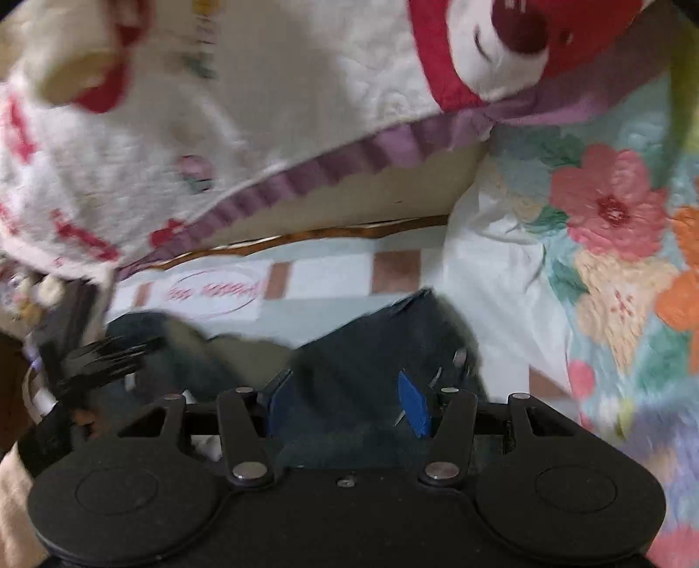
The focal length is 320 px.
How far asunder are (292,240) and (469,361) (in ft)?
1.106

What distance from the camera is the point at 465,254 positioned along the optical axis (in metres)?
0.393

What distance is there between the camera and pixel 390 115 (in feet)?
0.865

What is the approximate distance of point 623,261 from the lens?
0.947 ft

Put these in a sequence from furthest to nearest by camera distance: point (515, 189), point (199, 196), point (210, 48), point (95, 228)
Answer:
1. point (95, 228)
2. point (199, 196)
3. point (515, 189)
4. point (210, 48)

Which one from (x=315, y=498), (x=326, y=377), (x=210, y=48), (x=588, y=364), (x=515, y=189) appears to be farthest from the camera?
(x=326, y=377)

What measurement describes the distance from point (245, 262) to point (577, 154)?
1.708 ft

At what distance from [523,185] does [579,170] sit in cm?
7.1

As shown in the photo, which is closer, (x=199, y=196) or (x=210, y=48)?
(x=210, y=48)

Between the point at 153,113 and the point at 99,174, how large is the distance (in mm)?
206

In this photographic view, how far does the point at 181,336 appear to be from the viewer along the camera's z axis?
51.0 cm

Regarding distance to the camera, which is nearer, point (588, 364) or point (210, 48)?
point (210, 48)

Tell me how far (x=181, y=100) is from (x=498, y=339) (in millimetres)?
458

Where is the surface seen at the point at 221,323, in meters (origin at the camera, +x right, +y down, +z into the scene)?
(-0.208, 0.033, 0.523)

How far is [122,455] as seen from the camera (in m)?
0.053

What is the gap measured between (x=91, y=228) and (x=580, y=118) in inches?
34.38

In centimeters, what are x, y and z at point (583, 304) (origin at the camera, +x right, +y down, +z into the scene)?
(27.1, 0.0, 30.2)

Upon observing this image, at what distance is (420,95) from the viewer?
0.234 metres

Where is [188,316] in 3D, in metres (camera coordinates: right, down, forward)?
(-0.294, 0.024, 0.565)

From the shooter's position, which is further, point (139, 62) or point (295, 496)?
point (139, 62)

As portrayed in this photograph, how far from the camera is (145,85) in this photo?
0.857 feet

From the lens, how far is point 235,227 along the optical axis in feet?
1.755

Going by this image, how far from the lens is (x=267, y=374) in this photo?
17.11 inches
